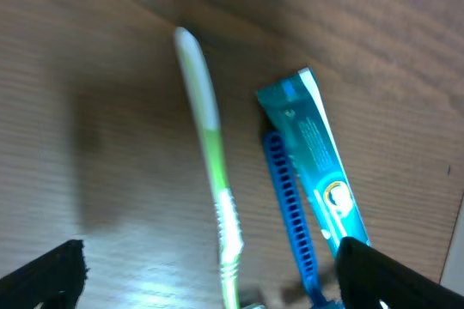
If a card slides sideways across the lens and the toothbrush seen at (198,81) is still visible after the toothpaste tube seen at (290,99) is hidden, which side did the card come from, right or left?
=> Right.
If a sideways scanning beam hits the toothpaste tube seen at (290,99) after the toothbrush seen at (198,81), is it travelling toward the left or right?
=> Right.
